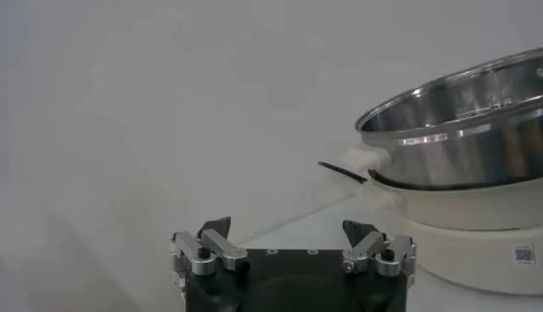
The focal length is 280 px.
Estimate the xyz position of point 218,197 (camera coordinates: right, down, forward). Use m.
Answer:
(-0.126, 0.094, 0.645)

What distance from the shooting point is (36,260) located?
1.892 feet

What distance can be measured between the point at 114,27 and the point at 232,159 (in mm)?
349

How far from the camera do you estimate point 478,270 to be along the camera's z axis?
0.32 meters

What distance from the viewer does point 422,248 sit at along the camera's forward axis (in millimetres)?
365

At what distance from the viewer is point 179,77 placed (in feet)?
1.89

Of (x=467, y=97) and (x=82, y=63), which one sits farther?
(x=82, y=63)

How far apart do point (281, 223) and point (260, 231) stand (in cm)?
5.5

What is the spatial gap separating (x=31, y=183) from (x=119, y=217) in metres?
0.17

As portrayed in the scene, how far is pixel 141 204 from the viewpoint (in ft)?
2.00

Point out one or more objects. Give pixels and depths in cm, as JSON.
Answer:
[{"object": "steamer", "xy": [458, 126], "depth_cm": 27.8}]

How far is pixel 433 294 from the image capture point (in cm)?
37.0

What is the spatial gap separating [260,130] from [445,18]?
1.622 ft

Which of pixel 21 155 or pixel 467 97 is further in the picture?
pixel 21 155

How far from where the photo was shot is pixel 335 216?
66.2 cm

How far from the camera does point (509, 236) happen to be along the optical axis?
286 millimetres

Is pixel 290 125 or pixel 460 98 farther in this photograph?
pixel 290 125

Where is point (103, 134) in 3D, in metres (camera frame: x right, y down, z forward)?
(-0.346, -0.046, 0.565)
